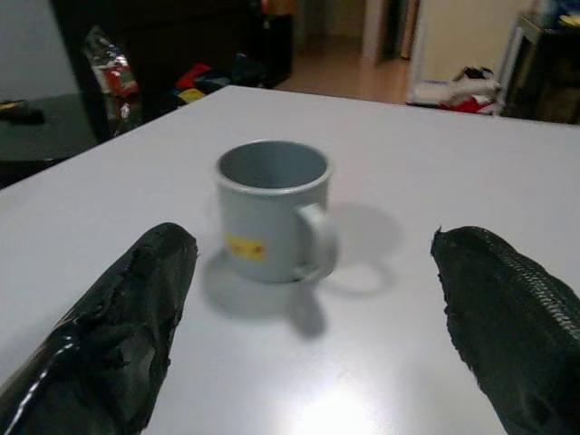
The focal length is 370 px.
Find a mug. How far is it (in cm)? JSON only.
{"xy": [272, 208], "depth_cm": 22.2}
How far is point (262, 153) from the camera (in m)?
0.28
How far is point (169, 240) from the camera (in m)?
0.09
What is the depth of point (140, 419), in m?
0.07
